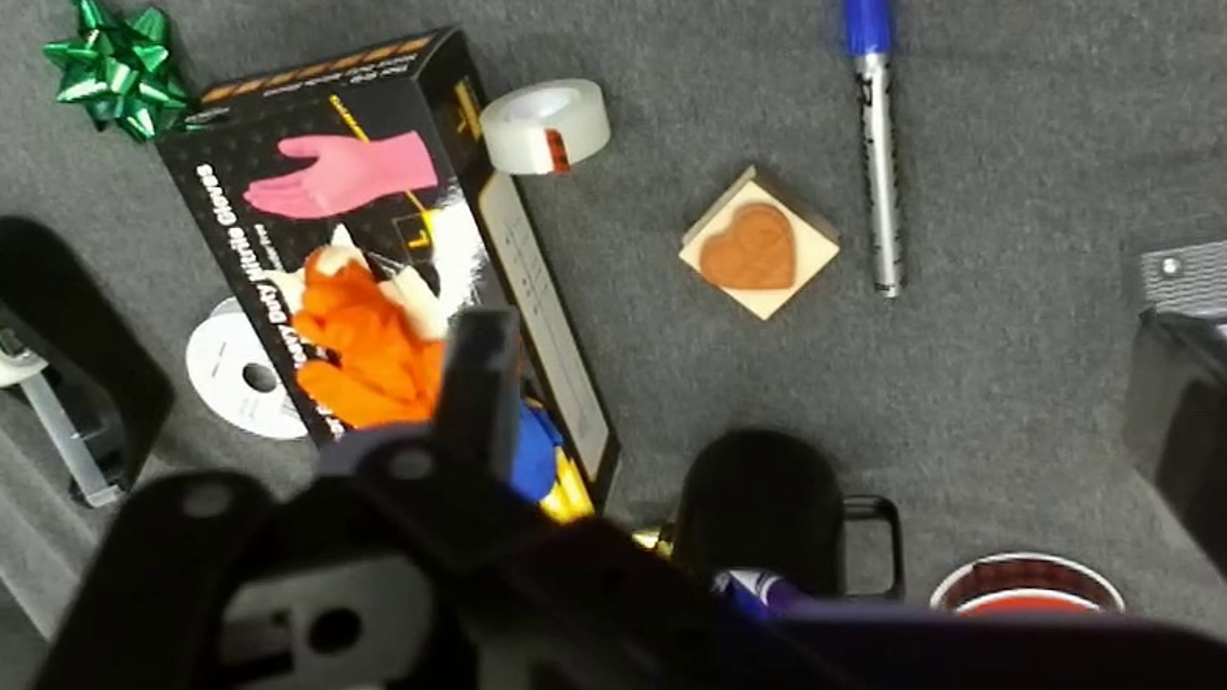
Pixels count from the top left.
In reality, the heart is 4 cm wide.
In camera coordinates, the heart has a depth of 52 cm.
